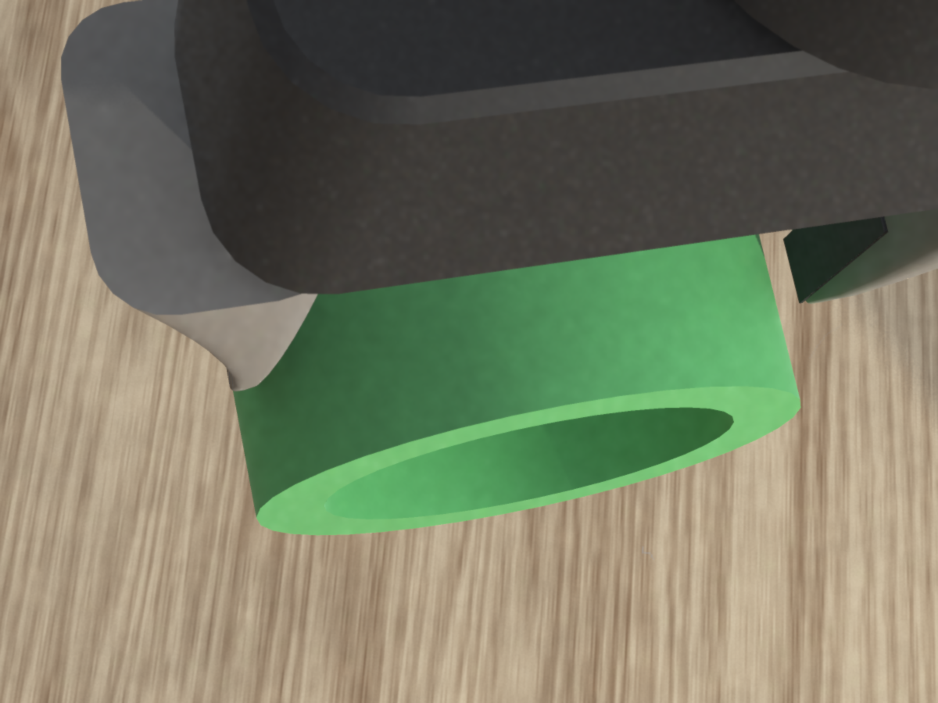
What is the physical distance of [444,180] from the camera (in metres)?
0.216

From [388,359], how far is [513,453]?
86mm

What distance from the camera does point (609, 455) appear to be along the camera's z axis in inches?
16.51

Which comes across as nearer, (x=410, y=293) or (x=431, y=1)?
(x=431, y=1)

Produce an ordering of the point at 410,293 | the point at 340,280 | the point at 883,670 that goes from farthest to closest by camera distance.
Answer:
the point at 883,670 → the point at 410,293 → the point at 340,280

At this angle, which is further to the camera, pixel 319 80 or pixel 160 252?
pixel 160 252

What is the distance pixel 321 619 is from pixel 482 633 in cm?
5.4

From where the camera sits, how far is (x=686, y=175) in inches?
9.12

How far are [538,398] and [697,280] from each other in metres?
0.037

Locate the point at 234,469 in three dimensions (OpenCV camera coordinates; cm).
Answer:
(-8.1, 4.1, 72.7)

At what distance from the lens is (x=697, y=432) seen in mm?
404

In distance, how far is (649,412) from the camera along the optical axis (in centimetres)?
41.5

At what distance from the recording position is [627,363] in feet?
1.118

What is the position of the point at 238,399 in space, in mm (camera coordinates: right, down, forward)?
(-41, 9, 378)

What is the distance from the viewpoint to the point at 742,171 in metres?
0.235

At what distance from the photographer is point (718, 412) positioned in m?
0.395

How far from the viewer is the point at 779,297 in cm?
77.7

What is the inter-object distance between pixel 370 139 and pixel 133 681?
519 millimetres

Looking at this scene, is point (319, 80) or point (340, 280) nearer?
point (319, 80)

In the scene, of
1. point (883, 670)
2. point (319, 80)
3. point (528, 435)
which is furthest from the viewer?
point (883, 670)

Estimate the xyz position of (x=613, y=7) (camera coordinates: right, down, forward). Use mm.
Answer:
(14, -33, 203)

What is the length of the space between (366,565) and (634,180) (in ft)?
1.640

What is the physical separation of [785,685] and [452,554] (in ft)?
0.397
